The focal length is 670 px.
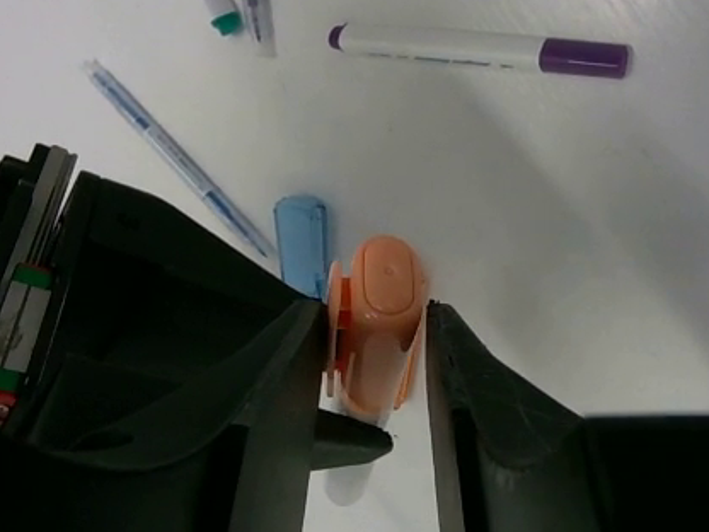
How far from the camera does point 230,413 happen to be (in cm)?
8.6

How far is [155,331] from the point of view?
17.4cm

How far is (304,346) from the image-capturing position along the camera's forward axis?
12.6 centimetres

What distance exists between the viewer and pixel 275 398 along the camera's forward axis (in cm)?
10.2

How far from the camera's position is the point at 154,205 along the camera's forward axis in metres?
0.17

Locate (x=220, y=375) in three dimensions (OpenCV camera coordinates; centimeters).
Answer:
(-2.0, 1.6, 10.1)

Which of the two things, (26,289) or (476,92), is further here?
(476,92)

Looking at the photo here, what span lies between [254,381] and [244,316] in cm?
7.5

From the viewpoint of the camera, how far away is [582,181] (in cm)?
26.1

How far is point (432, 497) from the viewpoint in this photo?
37.9 cm

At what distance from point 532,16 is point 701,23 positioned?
6.0cm

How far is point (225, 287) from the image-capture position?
168 millimetres

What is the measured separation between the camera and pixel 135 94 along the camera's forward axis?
0.36 metres

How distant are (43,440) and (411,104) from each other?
20.7cm

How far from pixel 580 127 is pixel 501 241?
6.2 cm

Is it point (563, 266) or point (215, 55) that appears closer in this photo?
point (563, 266)

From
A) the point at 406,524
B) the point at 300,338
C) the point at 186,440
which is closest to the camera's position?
the point at 186,440

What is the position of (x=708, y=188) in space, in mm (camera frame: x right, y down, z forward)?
(132, -29, 238)

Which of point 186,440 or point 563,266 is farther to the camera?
point 563,266

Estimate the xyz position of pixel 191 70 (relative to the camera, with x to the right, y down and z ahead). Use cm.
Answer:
(-8.2, -9.9, 33.9)

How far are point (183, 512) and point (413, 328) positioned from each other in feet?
0.25

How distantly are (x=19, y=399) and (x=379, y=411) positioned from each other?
7.6 cm

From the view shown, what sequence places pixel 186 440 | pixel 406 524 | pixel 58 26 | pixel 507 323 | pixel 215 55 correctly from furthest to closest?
pixel 406 524, pixel 58 26, pixel 215 55, pixel 507 323, pixel 186 440
